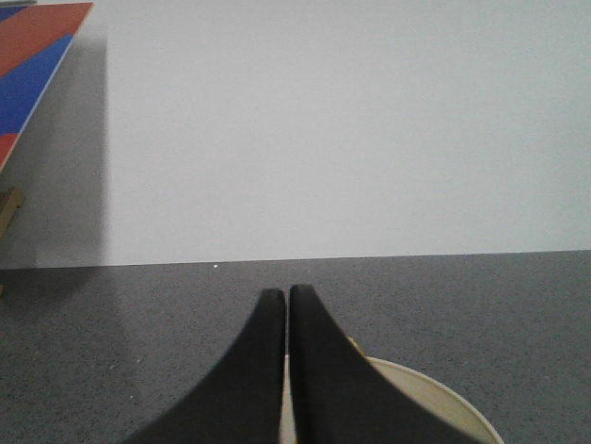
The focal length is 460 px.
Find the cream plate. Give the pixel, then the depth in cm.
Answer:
(437, 400), 31.6 cm

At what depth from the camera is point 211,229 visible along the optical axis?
642mm

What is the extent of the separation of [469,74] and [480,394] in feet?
1.321

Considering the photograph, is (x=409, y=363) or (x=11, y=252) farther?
(x=11, y=252)

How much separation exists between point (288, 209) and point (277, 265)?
83mm

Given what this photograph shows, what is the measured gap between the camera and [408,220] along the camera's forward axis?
64.5cm

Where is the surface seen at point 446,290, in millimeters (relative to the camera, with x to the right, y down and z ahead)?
(168, 77, 527)

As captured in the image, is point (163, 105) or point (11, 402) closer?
point (11, 402)

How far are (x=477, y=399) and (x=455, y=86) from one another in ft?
1.301

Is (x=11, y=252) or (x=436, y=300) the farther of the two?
(x=11, y=252)

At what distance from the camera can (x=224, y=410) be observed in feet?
0.206

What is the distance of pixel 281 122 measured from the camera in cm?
60.4

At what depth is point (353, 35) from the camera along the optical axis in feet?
1.876

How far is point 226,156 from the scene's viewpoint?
614mm

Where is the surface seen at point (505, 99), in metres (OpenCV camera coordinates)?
(0.271, -0.158, 0.601)

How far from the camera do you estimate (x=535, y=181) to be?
63.2 cm

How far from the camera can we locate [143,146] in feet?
1.977

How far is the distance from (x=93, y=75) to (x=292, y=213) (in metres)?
0.311
